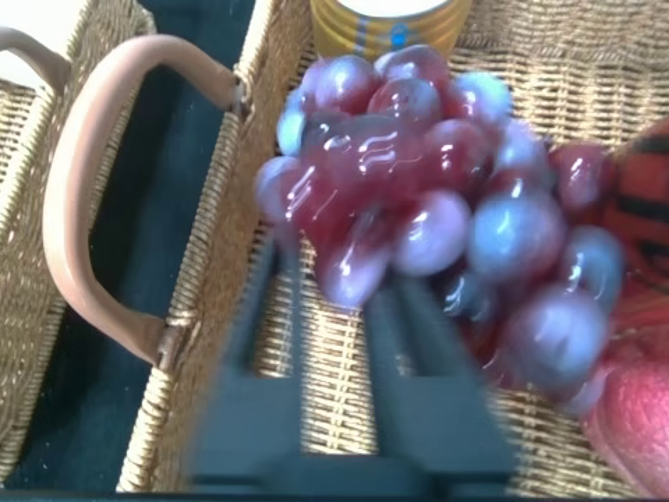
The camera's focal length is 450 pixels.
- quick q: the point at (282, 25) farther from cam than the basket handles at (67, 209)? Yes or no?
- Yes
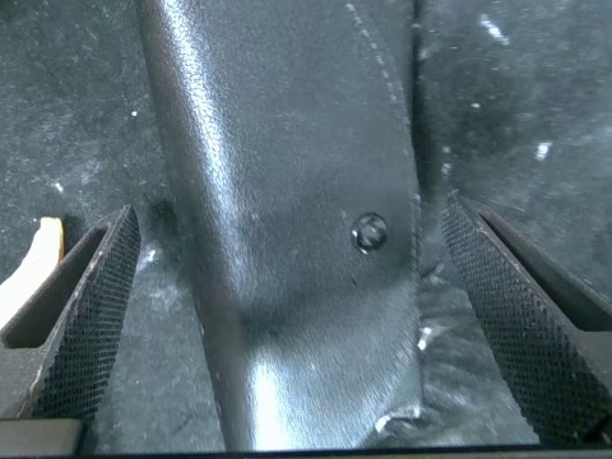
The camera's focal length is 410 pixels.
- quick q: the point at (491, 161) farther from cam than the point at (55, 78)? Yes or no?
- Yes
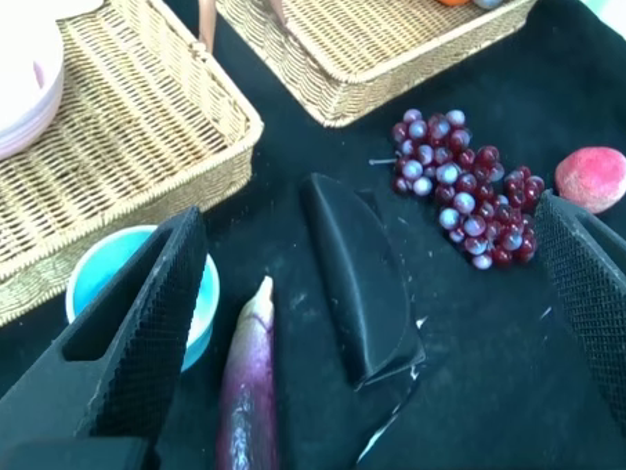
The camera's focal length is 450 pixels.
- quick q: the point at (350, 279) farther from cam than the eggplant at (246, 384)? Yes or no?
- Yes
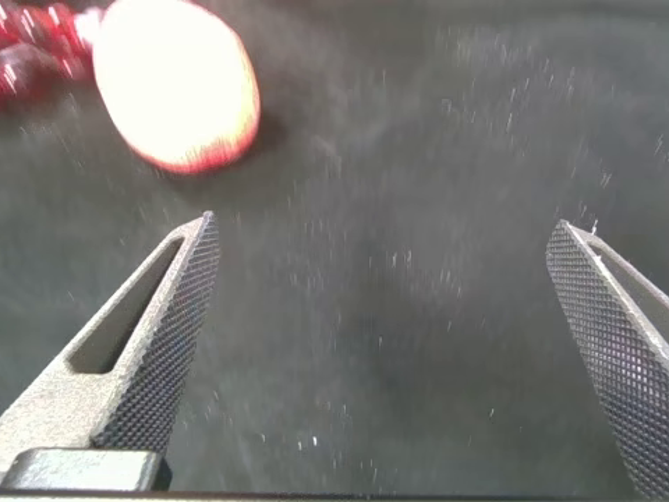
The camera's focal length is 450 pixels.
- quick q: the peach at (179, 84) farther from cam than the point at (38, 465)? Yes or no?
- Yes
